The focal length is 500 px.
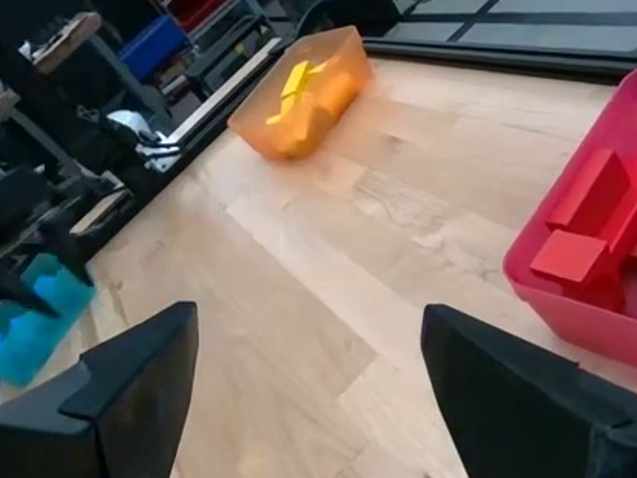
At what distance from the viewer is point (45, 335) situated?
2.191 feet

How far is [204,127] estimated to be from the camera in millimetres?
854

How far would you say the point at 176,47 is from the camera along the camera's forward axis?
150.69 inches

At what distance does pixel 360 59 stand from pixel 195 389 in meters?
0.456

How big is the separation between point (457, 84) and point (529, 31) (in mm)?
1749

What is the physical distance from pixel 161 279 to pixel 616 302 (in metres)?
0.501

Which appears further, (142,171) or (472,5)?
(472,5)

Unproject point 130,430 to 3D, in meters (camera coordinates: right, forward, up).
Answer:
(-0.025, 0.064, -0.025)

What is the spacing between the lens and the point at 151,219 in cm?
77.0

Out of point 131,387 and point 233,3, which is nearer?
point 131,387

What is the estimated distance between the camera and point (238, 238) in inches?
23.65

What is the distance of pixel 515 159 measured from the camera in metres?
0.441

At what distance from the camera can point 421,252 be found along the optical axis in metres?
0.431

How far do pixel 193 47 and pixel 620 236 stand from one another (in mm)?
4131

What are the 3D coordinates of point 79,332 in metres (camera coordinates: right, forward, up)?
(-0.335, 0.667, -0.131)

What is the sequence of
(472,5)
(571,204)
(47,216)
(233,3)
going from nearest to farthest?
(571,204) → (47,216) → (472,5) → (233,3)

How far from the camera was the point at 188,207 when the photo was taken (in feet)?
2.382

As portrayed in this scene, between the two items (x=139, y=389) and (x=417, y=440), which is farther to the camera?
(x=417, y=440)

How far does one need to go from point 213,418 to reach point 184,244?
28.9 cm

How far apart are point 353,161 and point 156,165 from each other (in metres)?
0.404

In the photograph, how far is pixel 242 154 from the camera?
2.442 feet

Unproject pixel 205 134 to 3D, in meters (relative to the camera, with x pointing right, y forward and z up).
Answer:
(-0.194, 0.835, 0.178)

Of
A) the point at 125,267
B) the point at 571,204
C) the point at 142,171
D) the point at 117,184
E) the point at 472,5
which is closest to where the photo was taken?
the point at 571,204
